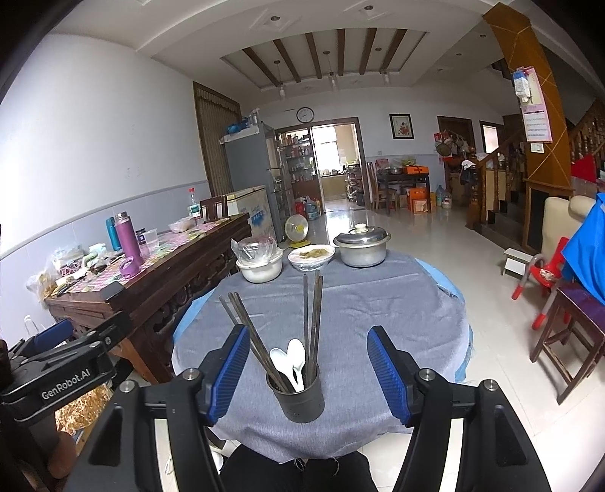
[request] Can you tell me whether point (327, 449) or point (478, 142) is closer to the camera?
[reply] Point (327, 449).
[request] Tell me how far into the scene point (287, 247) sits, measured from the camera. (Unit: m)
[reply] Roughly 3.027 m.
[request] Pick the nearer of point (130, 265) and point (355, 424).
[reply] Point (355, 424).
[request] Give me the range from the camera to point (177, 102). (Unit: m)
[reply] Roughly 1.862 m.
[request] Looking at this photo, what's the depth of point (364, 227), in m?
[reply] Roughly 0.846 m.
